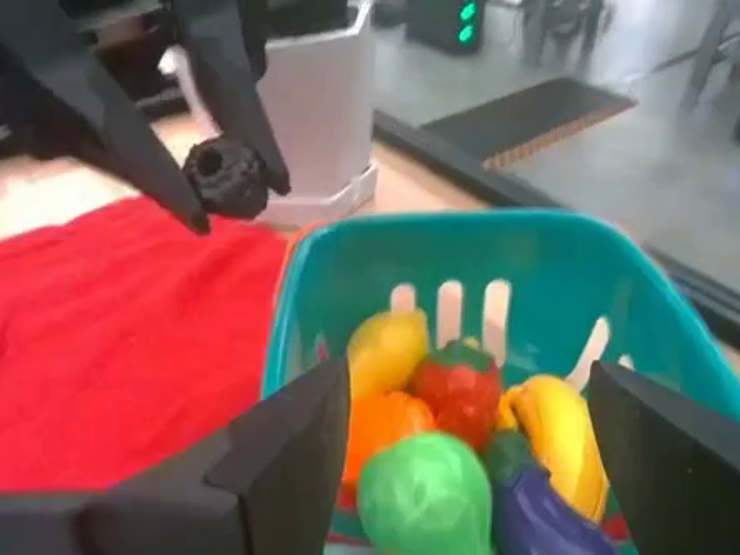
Operator: From the tips of the fingers, how far forward along the approach axis is the tub at (475, 274), in cm? Number only.
Robot: 19.2
